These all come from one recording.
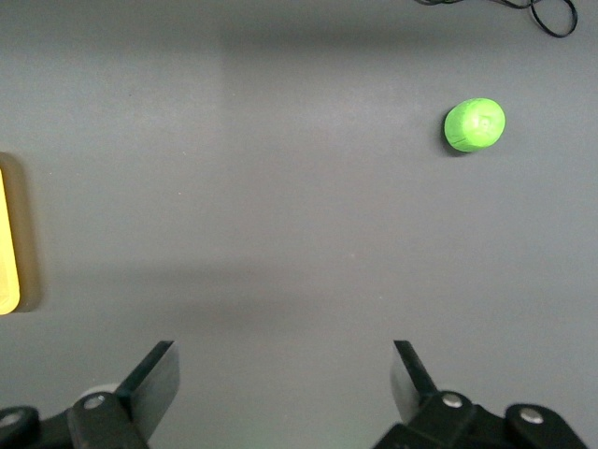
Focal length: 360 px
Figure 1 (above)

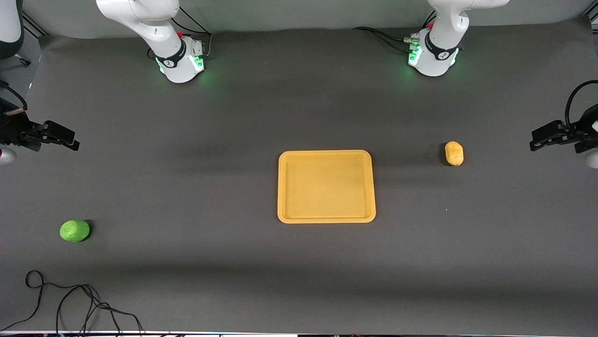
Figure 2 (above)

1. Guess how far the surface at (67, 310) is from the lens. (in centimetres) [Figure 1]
Roughly 60.7 cm.
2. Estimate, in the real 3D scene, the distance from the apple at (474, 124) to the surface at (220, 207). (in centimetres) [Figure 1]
Around 39.0 cm, point to point.
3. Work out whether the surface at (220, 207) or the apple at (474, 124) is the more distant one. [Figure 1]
The surface at (220, 207) is more distant.
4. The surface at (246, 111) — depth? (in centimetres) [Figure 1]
Looks like 54.7 cm.
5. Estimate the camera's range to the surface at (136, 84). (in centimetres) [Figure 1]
It's 54.1 cm away.
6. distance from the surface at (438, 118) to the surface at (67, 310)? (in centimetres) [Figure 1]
68.1 cm or so.
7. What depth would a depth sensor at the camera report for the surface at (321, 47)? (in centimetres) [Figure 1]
Its depth is about 53.1 cm.
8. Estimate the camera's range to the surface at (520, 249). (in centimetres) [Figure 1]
58.4 cm, roughly.
